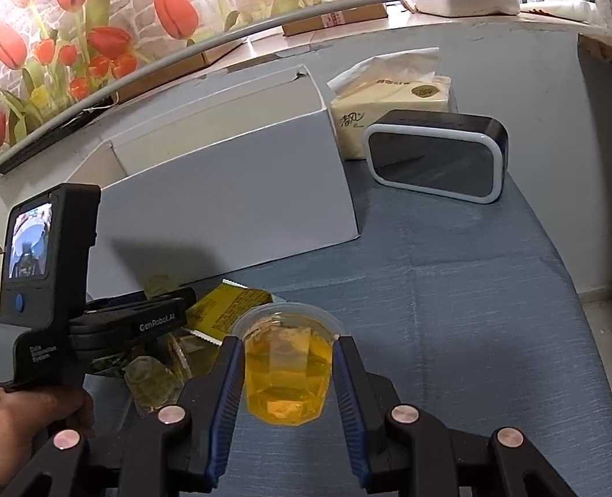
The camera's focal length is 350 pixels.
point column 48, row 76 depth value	48.0 centimeters
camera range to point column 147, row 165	44.8 centimeters
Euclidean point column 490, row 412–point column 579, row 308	10.6 centimeters
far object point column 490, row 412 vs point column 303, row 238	Point column 303, row 238
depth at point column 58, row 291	14.9 centimeters
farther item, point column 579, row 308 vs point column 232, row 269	Point column 232, row 269
